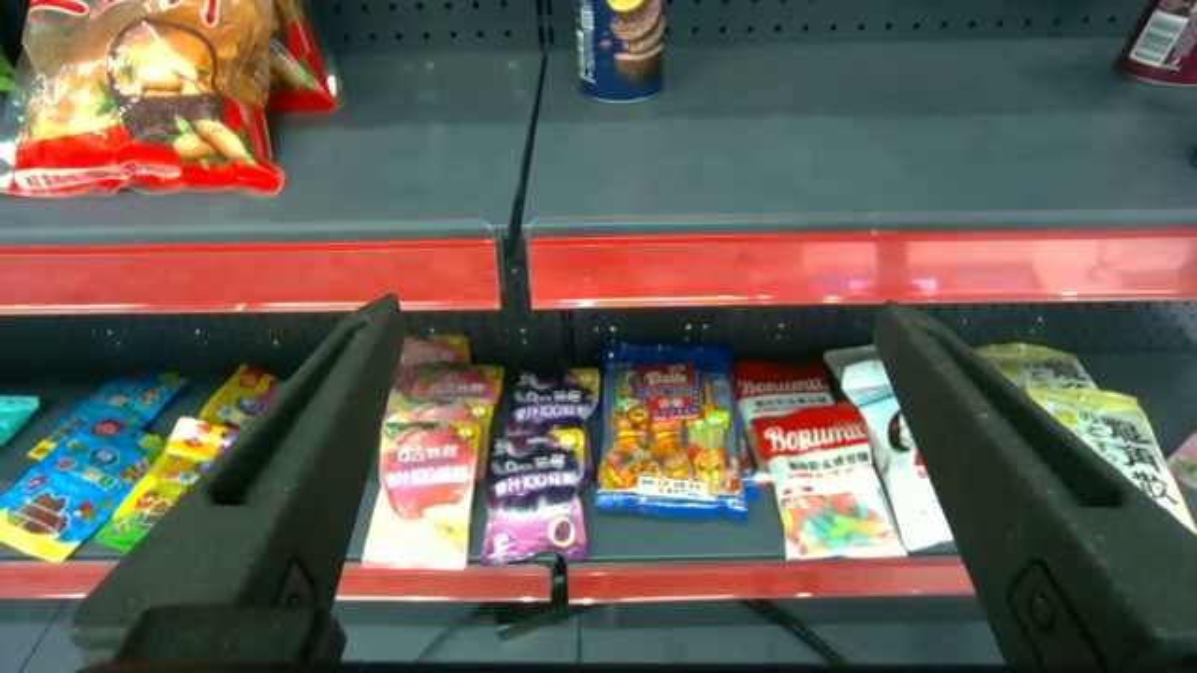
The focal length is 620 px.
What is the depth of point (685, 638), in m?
0.96
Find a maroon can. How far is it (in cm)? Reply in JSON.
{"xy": [1156, 58], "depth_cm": 46.7}
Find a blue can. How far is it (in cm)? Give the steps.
Location: (605, 73)
Edges: (578, 51), (663, 51)
Size in pixels = 663 - 578 = 85 px
Real size: about 6.2 cm
Distance from the camera = focal length * real size / size in pixels = 620 * 6.2 / 85 = 45.2 cm
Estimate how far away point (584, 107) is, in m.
0.46
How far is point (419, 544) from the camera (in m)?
0.63
